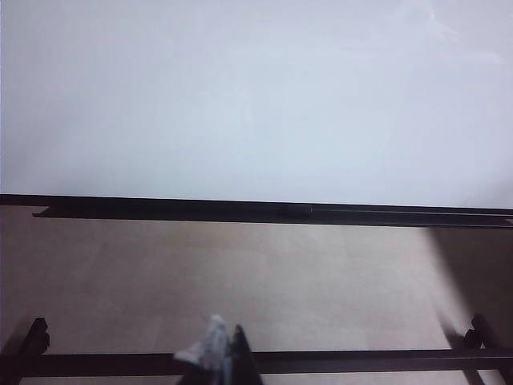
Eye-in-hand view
What is the depth gap between the gripper fingertips and the whiteboard at x=256, y=96, along the approach direction only?
Still 32.7 centimetres.
Is the closest approach of the TCP's axis to the whiteboard at x=256, y=96 within 4 centimetres? Answer yes or no.
yes
